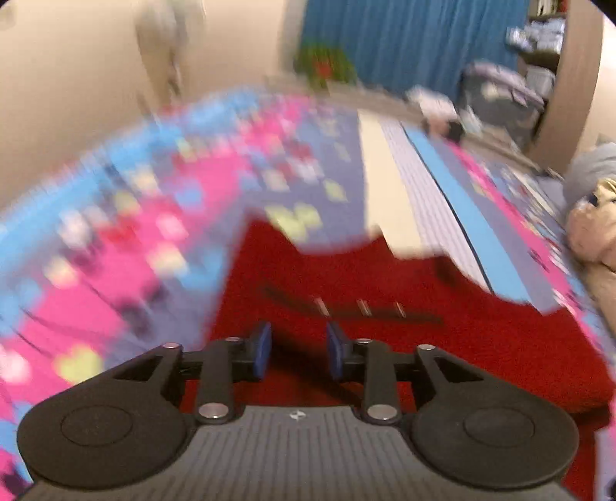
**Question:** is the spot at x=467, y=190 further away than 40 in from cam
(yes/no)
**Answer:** no

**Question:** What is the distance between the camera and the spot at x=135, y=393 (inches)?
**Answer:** 2.3 in

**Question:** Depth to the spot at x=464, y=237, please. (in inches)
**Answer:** 17.9 in

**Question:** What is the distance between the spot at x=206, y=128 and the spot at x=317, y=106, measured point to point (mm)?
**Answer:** 631 mm

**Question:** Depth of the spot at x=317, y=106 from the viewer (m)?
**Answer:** 1.119 m

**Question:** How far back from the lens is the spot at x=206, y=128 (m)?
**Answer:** 0.674 m

